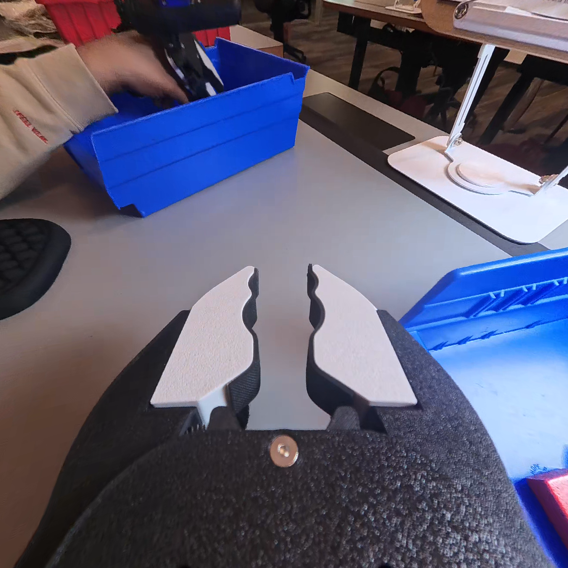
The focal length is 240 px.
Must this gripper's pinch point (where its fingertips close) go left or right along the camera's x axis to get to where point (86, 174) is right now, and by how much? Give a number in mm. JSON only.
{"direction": "left", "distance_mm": 283}

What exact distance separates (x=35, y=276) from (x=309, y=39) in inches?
206.53

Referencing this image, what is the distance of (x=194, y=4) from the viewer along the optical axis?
25.1 centimetres

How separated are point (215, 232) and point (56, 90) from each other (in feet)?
0.739

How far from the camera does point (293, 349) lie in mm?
204

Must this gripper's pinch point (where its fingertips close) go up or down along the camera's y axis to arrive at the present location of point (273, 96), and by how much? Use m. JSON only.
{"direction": "up", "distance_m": 0.231}

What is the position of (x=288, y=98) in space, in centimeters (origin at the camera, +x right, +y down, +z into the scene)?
(0.6, -25.1, 32.3)

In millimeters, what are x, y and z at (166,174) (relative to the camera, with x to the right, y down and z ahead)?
(-137, -128, 278)

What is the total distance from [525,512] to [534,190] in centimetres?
37.4

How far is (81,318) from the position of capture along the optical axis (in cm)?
21.8

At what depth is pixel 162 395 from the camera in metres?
0.064

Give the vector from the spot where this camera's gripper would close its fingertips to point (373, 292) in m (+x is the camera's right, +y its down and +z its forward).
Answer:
(0.090, 0.017, 0.094)

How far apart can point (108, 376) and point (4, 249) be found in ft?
0.591

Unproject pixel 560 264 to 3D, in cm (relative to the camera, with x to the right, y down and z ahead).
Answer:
(16.0, -1.1, 13.8)

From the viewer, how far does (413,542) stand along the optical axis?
1.52 inches

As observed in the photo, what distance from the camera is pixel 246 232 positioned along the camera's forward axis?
285 millimetres

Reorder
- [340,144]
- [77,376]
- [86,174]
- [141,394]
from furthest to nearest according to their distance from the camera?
[340,144] → [86,174] → [77,376] → [141,394]

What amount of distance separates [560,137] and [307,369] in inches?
124.72

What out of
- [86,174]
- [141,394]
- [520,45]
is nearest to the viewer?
[141,394]

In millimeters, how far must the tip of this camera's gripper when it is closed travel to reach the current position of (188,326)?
72

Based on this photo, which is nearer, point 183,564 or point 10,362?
point 183,564

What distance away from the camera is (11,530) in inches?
5.50

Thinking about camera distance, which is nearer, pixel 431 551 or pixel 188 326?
pixel 431 551

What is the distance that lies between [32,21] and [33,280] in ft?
3.494

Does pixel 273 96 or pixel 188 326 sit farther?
pixel 273 96

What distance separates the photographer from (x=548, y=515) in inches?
5.66

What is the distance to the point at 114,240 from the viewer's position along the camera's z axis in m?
0.274
